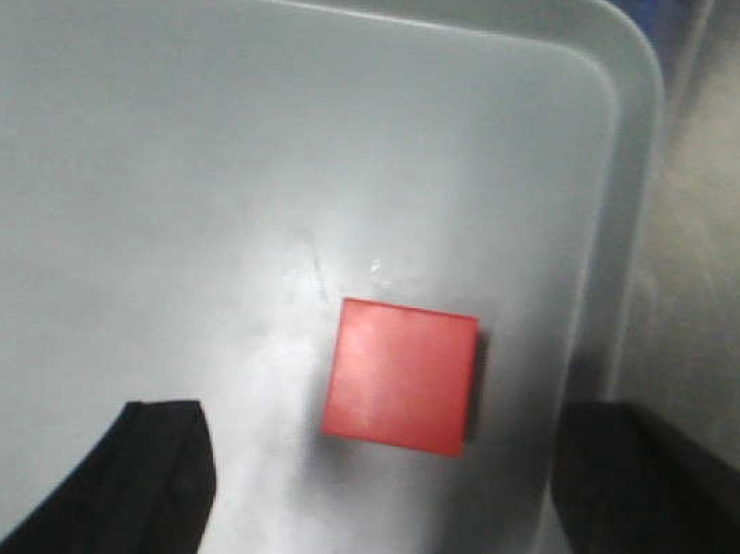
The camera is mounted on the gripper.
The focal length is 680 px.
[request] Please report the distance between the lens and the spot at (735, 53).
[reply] 22.4 centimeters or so.
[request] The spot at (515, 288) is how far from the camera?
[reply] The spot at (515, 288) sits about 21.8 centimeters away.
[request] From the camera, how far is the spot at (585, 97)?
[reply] About 22.4 centimeters.
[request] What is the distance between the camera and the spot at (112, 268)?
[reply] The depth is 23.4 centimeters.
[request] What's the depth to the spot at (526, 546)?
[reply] Looks like 20.8 centimeters.
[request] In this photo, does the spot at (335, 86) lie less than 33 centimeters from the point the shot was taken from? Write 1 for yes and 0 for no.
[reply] 1
